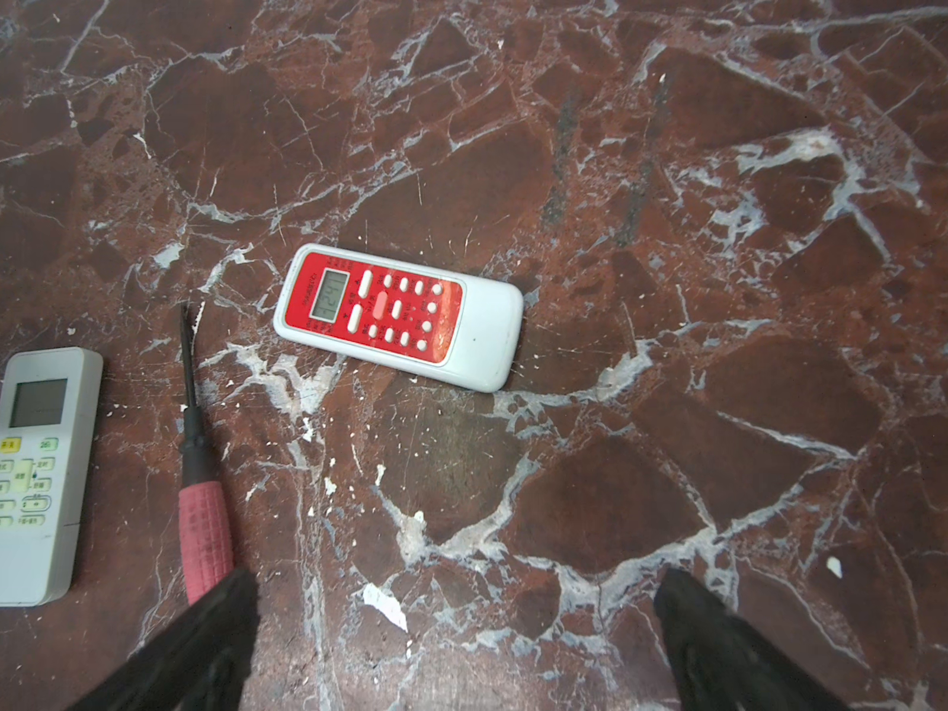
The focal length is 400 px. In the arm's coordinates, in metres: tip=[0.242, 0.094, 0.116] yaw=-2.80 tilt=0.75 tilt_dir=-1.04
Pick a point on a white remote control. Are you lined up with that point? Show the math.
White remote control: at (26, 522)
Going straight down, the gripper lands at: (487, 527)
Gap right in the image ≈ -0.251 m
Gap up in the image ≈ 0.002 m
Image right, in the arm's axes = (cos(yaw), sin(yaw)) = (cos(-2.80), sin(-2.80)) = (-0.942, -0.335)
Image up, in the arm's axes = (-sin(yaw), cos(yaw)) = (0.335, -0.942)
Move = gap right * image right + gap up * image up = -0.251 * (-0.942, -0.335) + 0.002 * (0.335, -0.942) = (0.237, 0.082) m
New position = tip + move = (0.242, 0.094) + (0.237, 0.082) = (0.479, 0.176) m
Distance to move = sqrt(0.237^2 + 0.082^2) = 0.251 m
Lined up (within 0.02 m)? 0.251 >= 0.02, so no
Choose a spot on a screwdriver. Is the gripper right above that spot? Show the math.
Screwdriver: at (204, 527)
Going straight down, the gripper lands at: (487, 527)
Gap right in the image ≈ -0.140 m
Gap up in the image ≈ 0.001 m
Image right, in the arm's axes = (cos(yaw), sin(yaw)) = (cos(-2.80), sin(-2.80)) = (-0.942, -0.335)
Image up, in the arm's axes = (-sin(yaw), cos(yaw)) = (0.335, -0.942)
Move = gap right * image right + gap up * image up = -0.140 * (-0.942, -0.335) + 0.001 * (0.335, -0.942) = (0.132, 0.046) m
New position = tip + move = (0.242, 0.094) + (0.132, 0.046) = (0.374, 0.140) m
Distance to move = sqrt(0.132^2 + 0.046^2) = 0.140 m
Lined up (within 0.02 m)? 0.140 >= 0.02, so no
